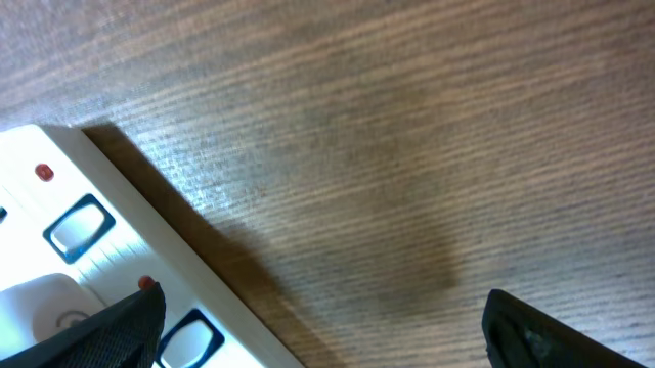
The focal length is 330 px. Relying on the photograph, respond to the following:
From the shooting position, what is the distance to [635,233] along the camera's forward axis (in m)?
0.100

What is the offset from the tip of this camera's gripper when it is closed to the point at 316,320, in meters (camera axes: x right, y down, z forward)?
(-0.003, 0.015, 0.026)

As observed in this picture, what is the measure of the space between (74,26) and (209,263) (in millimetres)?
108

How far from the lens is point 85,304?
0.095m

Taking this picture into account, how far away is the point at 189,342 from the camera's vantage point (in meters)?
0.105

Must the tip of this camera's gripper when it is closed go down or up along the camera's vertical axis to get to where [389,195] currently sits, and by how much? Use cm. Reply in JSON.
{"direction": "up", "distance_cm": 3.1}

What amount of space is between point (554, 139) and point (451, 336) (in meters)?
0.072

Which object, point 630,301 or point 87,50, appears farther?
point 87,50

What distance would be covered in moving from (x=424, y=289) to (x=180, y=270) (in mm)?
82

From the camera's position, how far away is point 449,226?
11.0 cm

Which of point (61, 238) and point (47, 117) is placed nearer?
point (61, 238)

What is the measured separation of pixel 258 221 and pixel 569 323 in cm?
10.9

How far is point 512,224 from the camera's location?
106mm

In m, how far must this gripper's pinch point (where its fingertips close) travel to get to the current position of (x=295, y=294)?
0.029

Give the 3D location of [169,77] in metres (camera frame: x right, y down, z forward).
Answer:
(-0.058, -0.040, 0.124)

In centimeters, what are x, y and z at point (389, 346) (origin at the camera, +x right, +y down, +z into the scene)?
(2.3, 5.8, 11.7)

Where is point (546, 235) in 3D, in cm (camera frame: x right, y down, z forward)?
(7.1, 1.7, 10.5)

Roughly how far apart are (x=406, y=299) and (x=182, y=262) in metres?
0.079

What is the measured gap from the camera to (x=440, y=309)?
0.369 ft

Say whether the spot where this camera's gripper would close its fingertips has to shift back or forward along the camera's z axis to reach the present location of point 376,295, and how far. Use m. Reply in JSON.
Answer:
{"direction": "forward", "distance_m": 0.021}

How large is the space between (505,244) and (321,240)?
0.061m

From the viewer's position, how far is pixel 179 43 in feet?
0.401

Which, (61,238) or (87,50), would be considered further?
(87,50)

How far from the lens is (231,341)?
10.5 cm

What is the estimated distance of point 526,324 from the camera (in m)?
0.075
